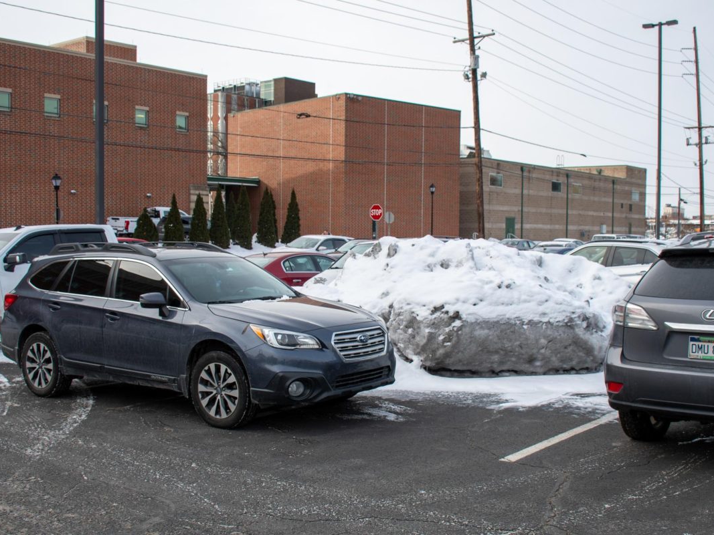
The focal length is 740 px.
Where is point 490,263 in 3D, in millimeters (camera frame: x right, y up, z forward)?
(1899, 53, 10529)

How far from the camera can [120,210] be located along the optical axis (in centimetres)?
4489

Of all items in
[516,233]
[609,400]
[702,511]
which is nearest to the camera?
[702,511]

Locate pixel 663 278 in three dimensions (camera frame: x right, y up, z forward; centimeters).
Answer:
(243, -9, 587)

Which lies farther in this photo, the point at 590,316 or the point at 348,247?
the point at 348,247

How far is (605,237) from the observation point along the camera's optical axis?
136 ft

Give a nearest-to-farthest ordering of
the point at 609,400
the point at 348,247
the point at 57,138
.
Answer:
the point at 609,400, the point at 348,247, the point at 57,138

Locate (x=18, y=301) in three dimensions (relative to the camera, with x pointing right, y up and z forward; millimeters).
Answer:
(-3949, -402, 8597)

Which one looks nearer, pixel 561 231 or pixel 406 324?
pixel 406 324

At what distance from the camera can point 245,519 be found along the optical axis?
462 cm

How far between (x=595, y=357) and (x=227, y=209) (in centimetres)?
3864

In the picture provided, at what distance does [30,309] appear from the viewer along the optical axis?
839 cm

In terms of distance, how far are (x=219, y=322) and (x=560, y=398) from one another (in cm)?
393

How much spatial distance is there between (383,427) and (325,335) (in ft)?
3.47

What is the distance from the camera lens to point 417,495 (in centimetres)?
508

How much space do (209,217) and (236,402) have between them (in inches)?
2065

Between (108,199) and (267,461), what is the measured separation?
135 feet

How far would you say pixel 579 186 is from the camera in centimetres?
7526

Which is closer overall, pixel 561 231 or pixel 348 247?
pixel 348 247

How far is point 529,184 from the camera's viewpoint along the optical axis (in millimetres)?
68113

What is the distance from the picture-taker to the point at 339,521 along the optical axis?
4586mm

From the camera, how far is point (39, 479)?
17.6 ft

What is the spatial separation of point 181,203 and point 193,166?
258 centimetres
